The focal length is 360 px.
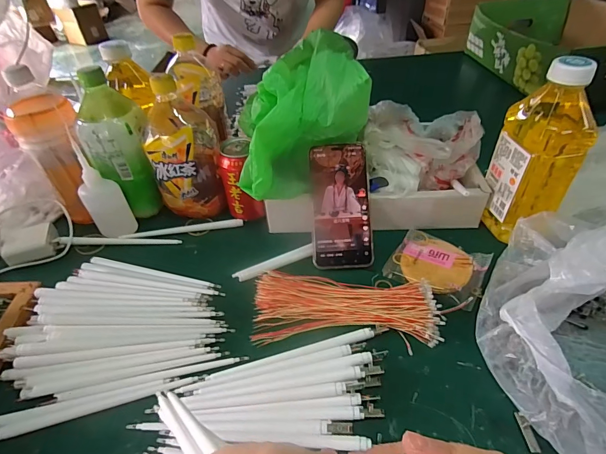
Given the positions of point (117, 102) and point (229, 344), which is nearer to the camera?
point (229, 344)

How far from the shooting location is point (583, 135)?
39.3 centimetres

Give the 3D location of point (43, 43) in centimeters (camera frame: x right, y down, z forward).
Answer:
(-51.4, -36.4, 71.5)

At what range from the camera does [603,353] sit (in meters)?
0.37

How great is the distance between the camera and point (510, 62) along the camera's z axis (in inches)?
33.43

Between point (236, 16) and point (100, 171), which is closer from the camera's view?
point (100, 171)

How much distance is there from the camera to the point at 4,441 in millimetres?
336

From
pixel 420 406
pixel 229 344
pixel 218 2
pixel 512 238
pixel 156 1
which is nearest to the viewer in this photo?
pixel 420 406

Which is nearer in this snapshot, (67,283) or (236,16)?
(67,283)

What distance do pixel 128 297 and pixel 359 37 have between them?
244.9 cm

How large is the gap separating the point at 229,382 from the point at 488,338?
272 millimetres

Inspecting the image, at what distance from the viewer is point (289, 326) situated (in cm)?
41.3

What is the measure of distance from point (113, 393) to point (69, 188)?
0.33m

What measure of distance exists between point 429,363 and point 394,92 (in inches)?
40.06

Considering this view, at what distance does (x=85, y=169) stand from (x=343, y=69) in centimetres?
35.7

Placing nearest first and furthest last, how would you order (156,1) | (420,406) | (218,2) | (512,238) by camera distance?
1. (420,406)
2. (512,238)
3. (156,1)
4. (218,2)

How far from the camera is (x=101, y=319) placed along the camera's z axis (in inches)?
15.76

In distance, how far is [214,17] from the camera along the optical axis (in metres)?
1.11

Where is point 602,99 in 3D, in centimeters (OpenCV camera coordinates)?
(66.2, -28.1, 79.6)

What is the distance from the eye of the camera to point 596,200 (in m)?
0.47

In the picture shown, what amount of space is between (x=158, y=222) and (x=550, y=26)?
47.20 inches

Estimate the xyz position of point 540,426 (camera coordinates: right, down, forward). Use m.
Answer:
(0.207, 0.174, 0.314)

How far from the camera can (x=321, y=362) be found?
371mm
